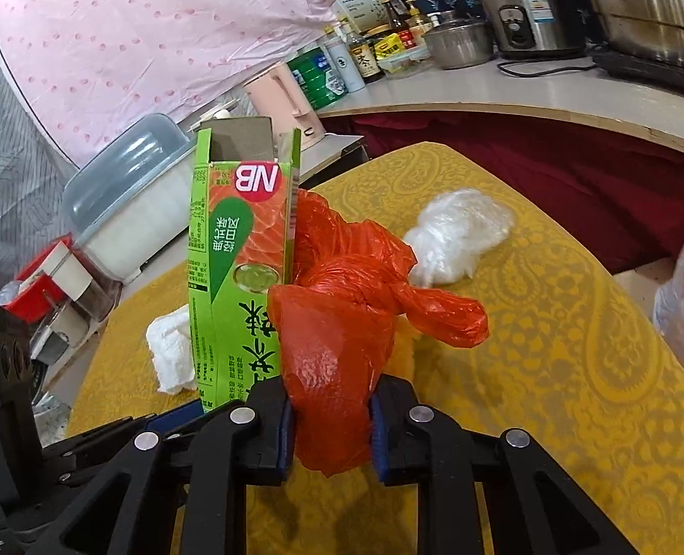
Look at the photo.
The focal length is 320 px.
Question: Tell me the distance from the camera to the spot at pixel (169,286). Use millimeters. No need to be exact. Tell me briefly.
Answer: Roughly 464 millimetres.

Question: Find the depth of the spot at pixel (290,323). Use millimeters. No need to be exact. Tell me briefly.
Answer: Roughly 101 millimetres from the viewpoint.

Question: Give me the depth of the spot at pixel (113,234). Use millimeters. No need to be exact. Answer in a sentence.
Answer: I'd estimate 591 millimetres.

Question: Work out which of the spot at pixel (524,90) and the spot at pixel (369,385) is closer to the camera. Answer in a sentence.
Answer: The closer one is the spot at pixel (369,385).

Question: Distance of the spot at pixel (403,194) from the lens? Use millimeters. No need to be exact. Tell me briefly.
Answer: Looks like 349 millimetres.

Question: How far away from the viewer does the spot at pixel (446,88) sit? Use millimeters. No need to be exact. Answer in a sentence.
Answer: The spot at pixel (446,88) sits about 525 millimetres away.

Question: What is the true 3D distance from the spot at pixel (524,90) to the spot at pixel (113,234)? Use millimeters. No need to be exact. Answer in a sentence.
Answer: I get 865 millimetres.

